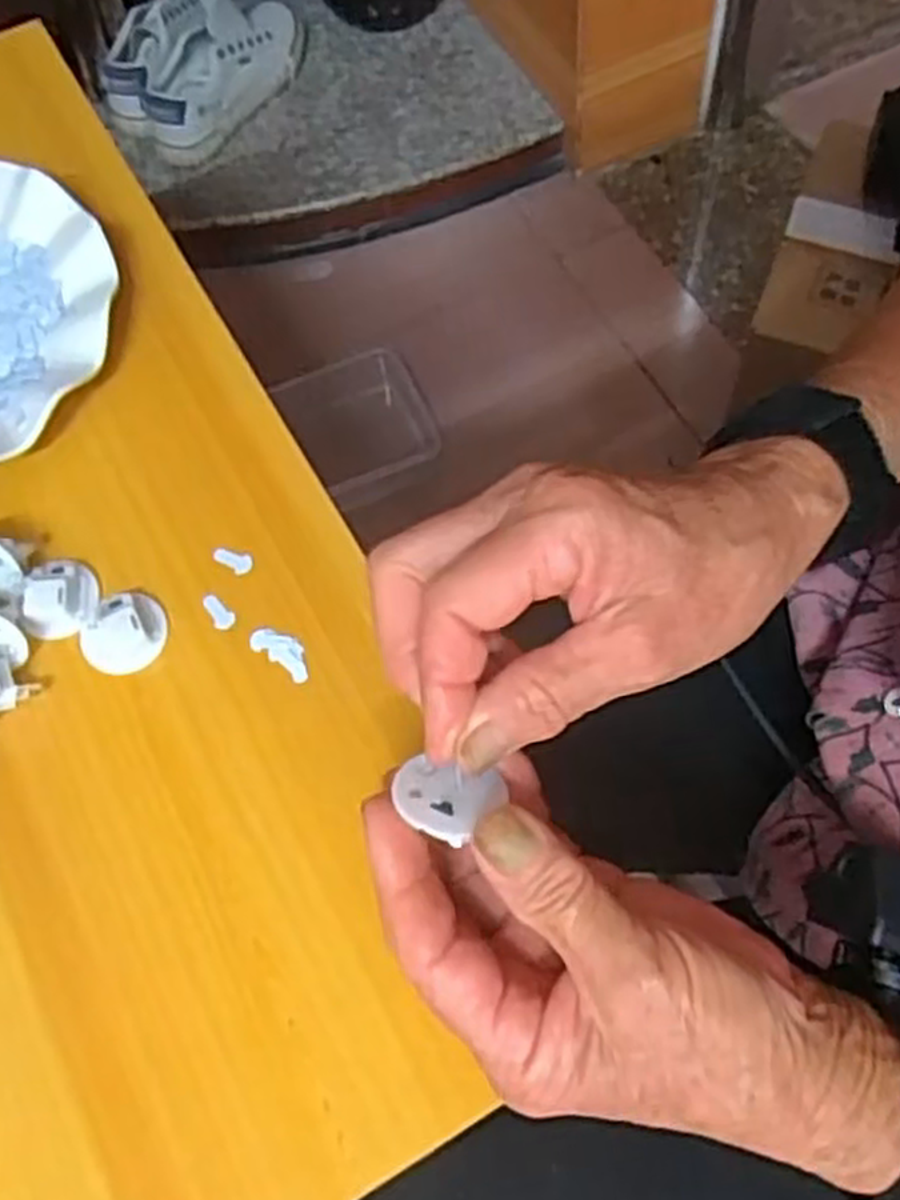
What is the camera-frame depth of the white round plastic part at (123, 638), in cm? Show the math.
Opposite edges: (79, 635), (168, 635)
True size parallel to the image plane ≈ 3.5 cm
Size in the image = 168 - 79 = 89 px
Focal length ≈ 1000 px
Depth = focal length · true size / size in the image = 1000 · 3.5 / 89 = 39.3 cm
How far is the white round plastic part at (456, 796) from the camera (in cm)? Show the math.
Opposite edges: (390, 798), (508, 798)
True size parallel to the image plane ≈ 3.4 cm
Size in the image = 508 - 390 = 118 px
Depth = focal length · true size / size in the image = 1000 · 3.4 / 118 = 28.8 cm
